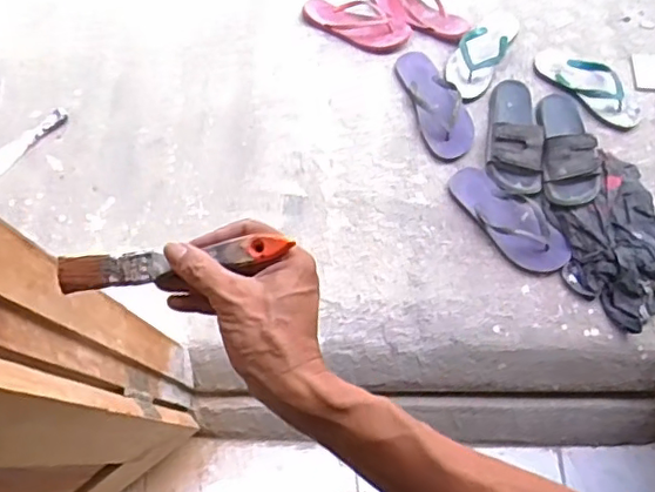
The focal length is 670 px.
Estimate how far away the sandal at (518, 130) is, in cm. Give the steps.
Edge pixels: (517, 80), (513, 193)
Actual size ~ 22.8 cm
Size in pixels = sqrt((517 - 513)**2 + (193 - 80)**2) = 113 px
Distance from the camera = focal length * actual size / size in pixels = 670 * 22.8 / 113 = 135.2 cm
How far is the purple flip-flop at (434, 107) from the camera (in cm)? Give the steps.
Edge pixels: (408, 52), (461, 157)
Actual size ~ 24.7 cm
Size in pixels = sqrt((461 - 408)**2 + (157 - 52)**2) = 118 px
Distance from the camera = focal length * actual size / size in pixels = 670 * 24.7 / 118 = 140.2 cm
